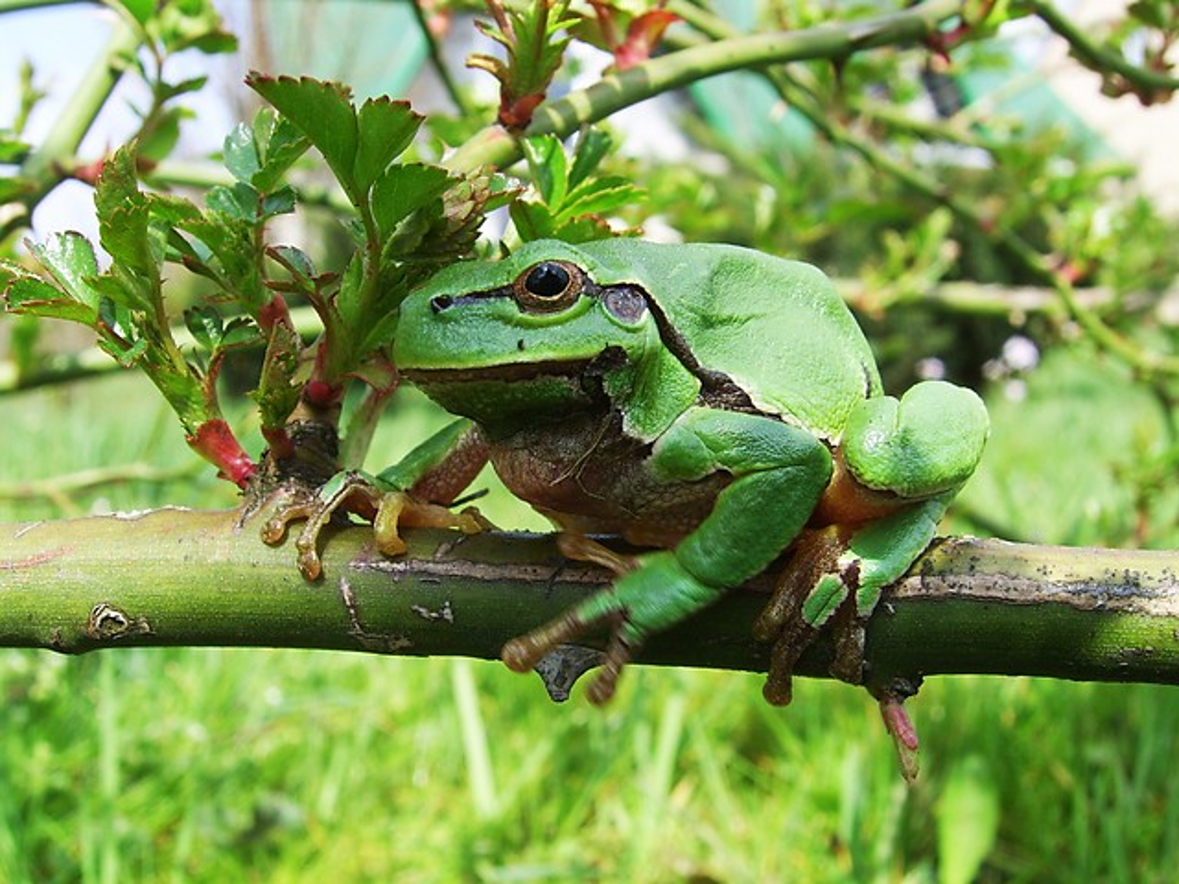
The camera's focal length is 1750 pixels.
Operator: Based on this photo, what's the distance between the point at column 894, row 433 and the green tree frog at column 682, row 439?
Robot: Approx. 15 millimetres.
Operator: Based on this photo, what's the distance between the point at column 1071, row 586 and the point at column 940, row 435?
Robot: Approx. 19 millimetres.
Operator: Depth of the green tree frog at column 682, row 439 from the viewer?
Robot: Approx. 120 millimetres.
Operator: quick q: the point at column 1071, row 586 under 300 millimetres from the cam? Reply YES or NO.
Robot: YES.
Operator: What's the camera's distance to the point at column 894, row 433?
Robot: Approx. 120 millimetres.
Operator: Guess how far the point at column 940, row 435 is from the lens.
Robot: Approx. 123 millimetres.
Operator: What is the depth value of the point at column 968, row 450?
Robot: Approx. 123 millimetres.
